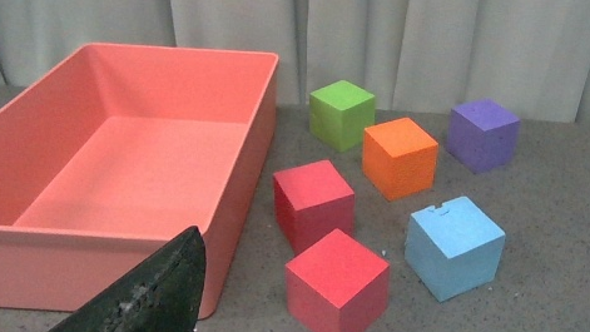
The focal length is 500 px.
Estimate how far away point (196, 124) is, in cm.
66.3
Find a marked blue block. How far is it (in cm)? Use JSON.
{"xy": [455, 242], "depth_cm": 42.0}
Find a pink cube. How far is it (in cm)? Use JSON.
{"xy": [337, 282], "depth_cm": 37.7}
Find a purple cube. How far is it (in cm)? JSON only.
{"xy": [482, 129], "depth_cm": 57.5}
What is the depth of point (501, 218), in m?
0.54
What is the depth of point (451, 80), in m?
0.69
